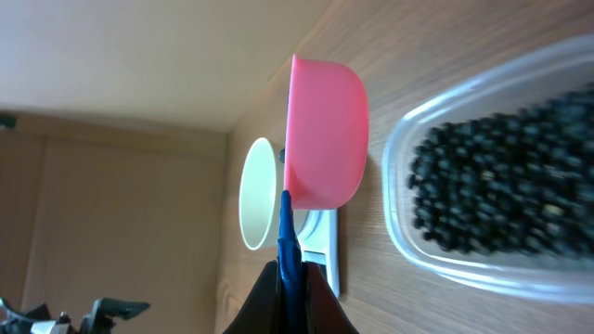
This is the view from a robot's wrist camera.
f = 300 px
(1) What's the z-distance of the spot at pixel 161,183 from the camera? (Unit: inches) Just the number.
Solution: 42.9
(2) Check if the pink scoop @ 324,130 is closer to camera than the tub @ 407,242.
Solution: yes
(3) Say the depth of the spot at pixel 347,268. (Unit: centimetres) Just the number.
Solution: 39.5
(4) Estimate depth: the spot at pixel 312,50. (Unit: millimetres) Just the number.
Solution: 559
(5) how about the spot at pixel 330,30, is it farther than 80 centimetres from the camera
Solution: no
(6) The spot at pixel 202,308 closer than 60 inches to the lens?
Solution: yes
